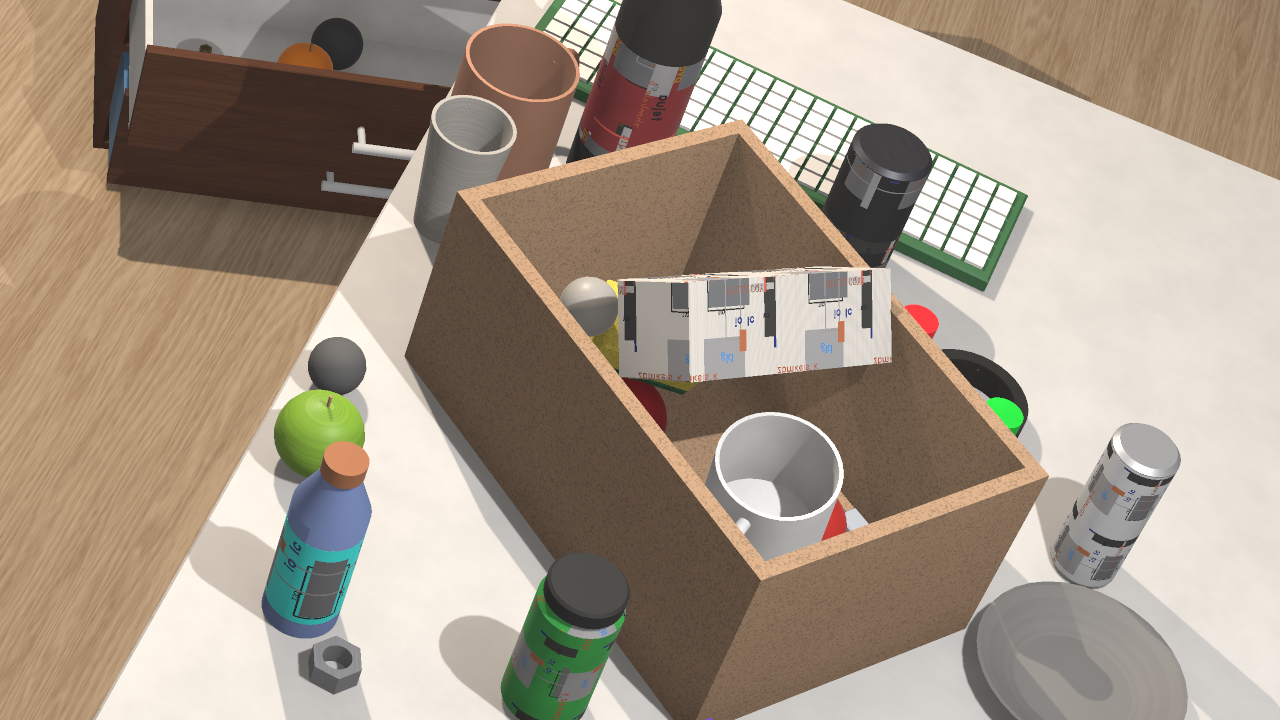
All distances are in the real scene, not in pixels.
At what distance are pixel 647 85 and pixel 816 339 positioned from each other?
0.323 m

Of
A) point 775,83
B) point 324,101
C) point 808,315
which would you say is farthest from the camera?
point 324,101

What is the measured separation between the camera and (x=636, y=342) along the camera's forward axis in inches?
82.95

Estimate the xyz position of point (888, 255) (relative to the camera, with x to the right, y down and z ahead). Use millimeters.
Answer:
(200, -84, 2478)

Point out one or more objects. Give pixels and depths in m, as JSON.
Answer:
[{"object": "plate", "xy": [1077, 657], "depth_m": 2.260}, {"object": "can", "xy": [877, 189], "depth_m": 2.415}]

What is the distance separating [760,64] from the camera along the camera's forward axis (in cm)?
265.7

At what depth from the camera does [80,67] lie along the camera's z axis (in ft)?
11.421

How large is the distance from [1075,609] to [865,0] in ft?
5.999

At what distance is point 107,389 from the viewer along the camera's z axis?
3.152 metres

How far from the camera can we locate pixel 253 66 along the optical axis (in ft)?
10.263

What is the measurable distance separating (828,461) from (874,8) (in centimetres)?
191.3

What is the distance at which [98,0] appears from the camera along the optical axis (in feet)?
11.712

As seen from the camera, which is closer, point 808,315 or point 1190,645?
point 808,315

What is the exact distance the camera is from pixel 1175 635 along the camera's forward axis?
2.310 metres

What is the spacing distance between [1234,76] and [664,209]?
195.3 centimetres

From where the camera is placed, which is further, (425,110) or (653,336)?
(425,110)

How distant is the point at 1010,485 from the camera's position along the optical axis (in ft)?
6.961

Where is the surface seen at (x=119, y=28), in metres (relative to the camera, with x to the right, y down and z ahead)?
(-0.554, -0.353, 3.278)
